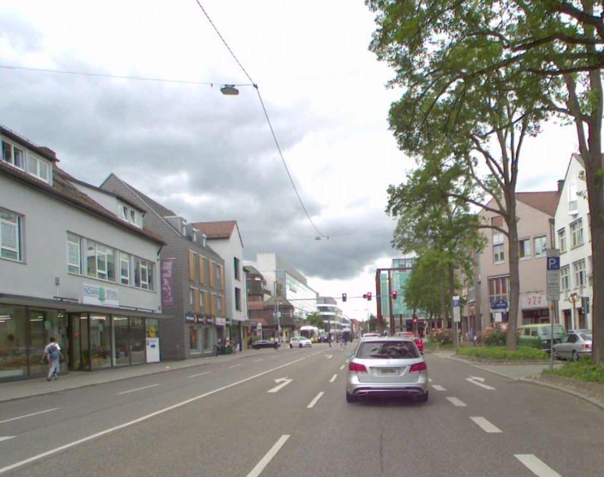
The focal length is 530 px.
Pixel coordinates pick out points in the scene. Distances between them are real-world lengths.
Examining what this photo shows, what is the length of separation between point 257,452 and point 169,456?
3.58 feet

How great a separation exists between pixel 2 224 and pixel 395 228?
2860 cm

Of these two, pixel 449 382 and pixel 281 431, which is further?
pixel 449 382

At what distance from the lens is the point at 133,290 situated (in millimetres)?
32371

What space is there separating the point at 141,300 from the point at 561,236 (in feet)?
118

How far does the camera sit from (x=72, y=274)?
2636 cm

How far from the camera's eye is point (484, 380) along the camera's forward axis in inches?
616

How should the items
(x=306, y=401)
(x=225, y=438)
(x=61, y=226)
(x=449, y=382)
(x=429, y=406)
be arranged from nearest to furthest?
(x=225, y=438) → (x=429, y=406) → (x=306, y=401) → (x=449, y=382) → (x=61, y=226)

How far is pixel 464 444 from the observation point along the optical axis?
260 inches

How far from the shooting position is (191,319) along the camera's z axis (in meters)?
41.2

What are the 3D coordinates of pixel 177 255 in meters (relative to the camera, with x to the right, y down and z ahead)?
(-8.89, 1.44, 40.74)

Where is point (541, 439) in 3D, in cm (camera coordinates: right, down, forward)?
(336, 274, 671)

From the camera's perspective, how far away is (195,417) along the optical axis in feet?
32.3

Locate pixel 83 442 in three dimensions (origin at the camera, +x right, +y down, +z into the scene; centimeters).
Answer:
(-312, 293, 768)

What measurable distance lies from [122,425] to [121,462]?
297 cm

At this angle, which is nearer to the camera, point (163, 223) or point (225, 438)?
point (225, 438)

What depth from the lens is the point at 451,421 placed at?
8369 mm

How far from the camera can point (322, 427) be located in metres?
8.33

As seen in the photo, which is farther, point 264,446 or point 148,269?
point 148,269

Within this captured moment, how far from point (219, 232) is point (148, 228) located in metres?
15.4

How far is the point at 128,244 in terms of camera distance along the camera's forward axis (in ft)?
107

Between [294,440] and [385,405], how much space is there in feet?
13.3

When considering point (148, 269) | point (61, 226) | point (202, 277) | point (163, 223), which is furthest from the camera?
point (202, 277)
